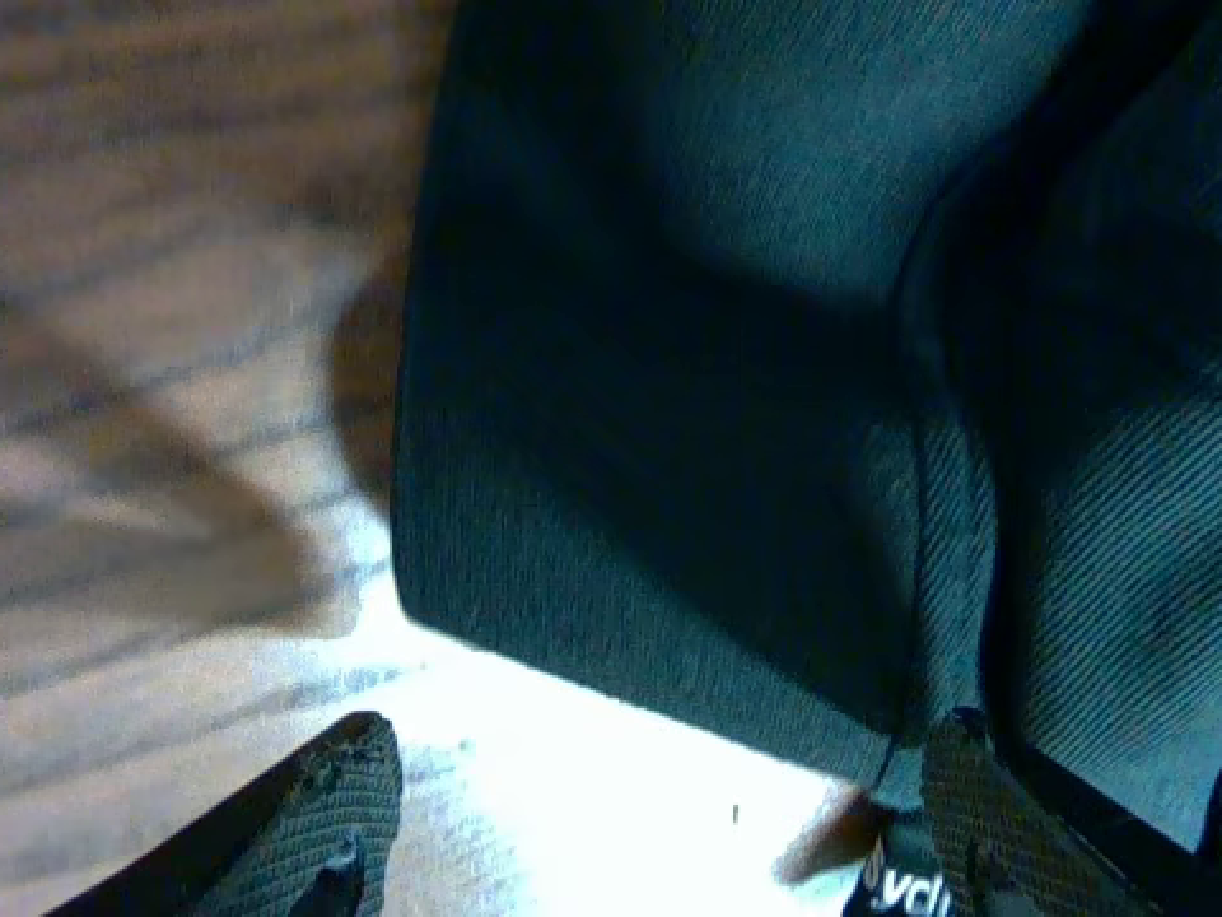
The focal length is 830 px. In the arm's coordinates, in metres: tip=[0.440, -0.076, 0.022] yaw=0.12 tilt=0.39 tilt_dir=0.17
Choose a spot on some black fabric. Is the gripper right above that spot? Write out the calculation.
Black fabric: pixel (940, 365)
Where the gripper would land: (628, 695)
Offset right in the picture ≈ 0.045 m
Offset up in the picture ≈ 0.036 m
Picture right, in the arm's axes = (cos(yaw), sin(yaw)) = (cos(0.12), sin(0.12)) = (0.993, 0.120)
Picture up, in the arm's axes = (-sin(yaw), cos(yaw)) = (-0.120, 0.993)
Move = offset right · picture right + offset up · picture up = 0.045 · (0.993, 0.120) + 0.036 · (-0.120, 0.993) = (0.040, 0.041) m
Goal = tip + move = (0.440, -0.076) + (0.040, 0.041) = (0.480, -0.035) m
Length of the move = √(0.040² + 0.041²) = 0.057 m
Lined up (within 0.02 m)? 0.057 ≥ 0.02, so no
